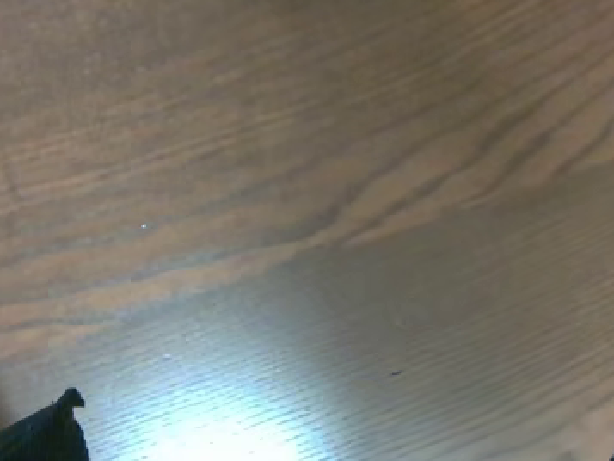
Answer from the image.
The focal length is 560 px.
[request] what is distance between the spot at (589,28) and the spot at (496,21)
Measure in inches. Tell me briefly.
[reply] Close to 2.5in.
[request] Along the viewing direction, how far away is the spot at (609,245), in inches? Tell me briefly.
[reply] Maybe 14.0in.
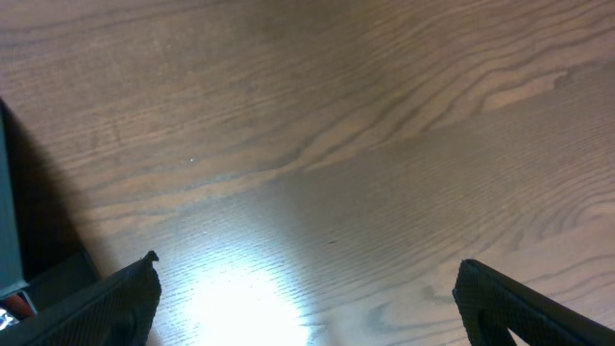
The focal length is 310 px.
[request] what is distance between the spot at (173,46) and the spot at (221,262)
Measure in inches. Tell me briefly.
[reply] Close to 9.1in.
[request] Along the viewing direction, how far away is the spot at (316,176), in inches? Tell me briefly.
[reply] Maybe 13.7in.
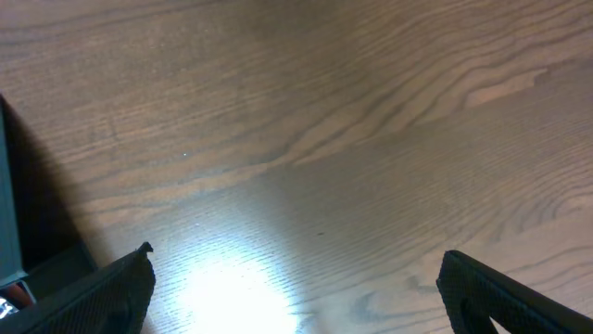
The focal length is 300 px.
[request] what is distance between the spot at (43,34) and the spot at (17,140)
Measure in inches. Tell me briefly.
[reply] Close to 4.3in.
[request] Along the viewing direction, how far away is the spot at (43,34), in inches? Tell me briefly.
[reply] Maybe 11.7in.
